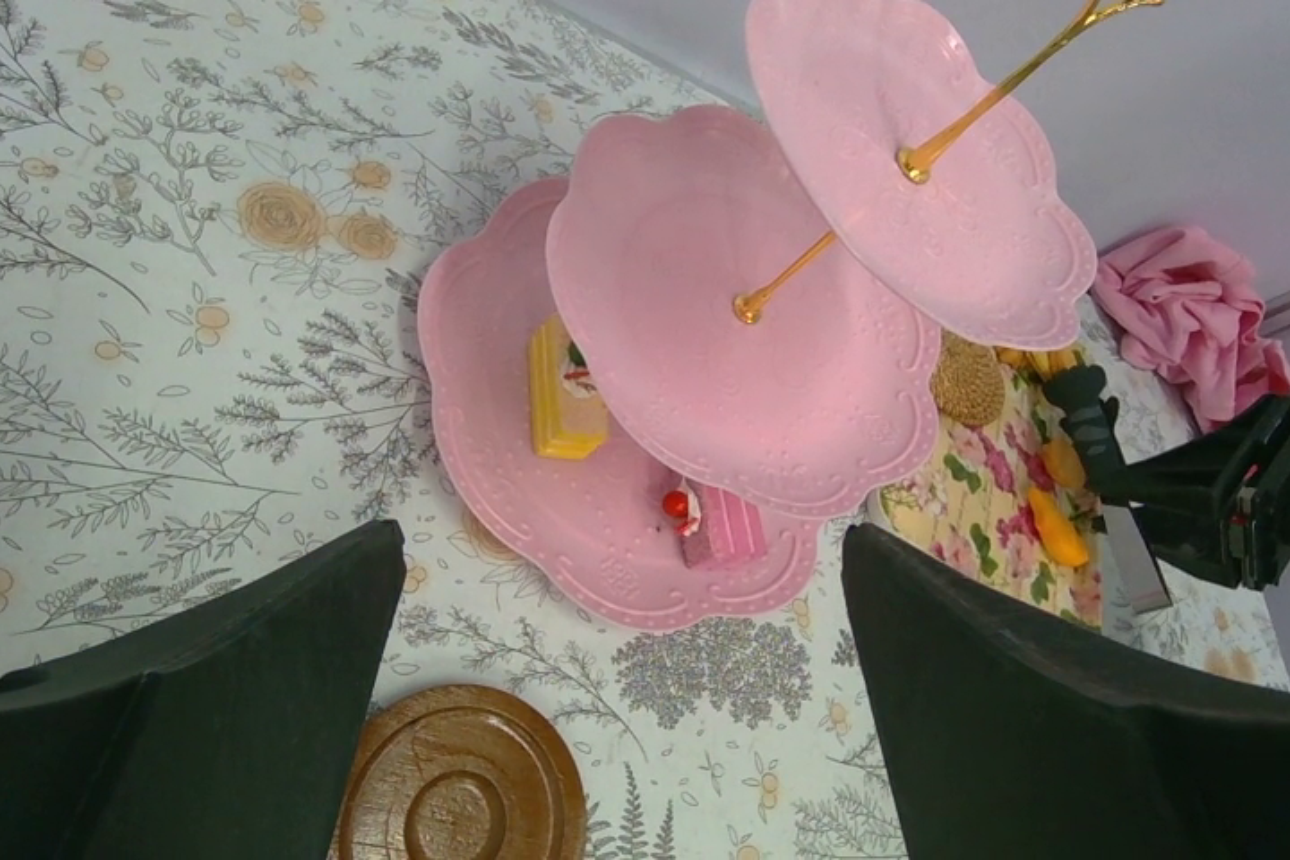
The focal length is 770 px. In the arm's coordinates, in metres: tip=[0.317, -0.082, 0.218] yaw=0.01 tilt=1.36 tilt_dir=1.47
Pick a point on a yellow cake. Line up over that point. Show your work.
Yellow cake: pixel (570, 416)
Where the gripper would land: (388, 685)
Offset right in the picture ≈ 0.059 m
Offset up in the picture ≈ 0.123 m
Picture right, in the arm's axes = (cos(yaw), sin(yaw)) = (cos(0.01), sin(0.01)) = (1.000, 0.010)
Picture up, in the arm's axes = (-sin(yaw), cos(yaw)) = (-0.010, 1.000)
Move = offset right × picture right + offset up × picture up = 0.059 × (1.000, 0.010) + 0.123 × (-0.010, 1.000) = (0.058, 0.124) m
Goal = tip + move = (0.317, -0.082) + (0.058, 0.124) = (0.375, 0.042) m
Length of the move = √(0.058² + 0.124²) = 0.137 m
Lined up to begin with (within 0.02 m)? 0.137 ≥ 0.02, so no
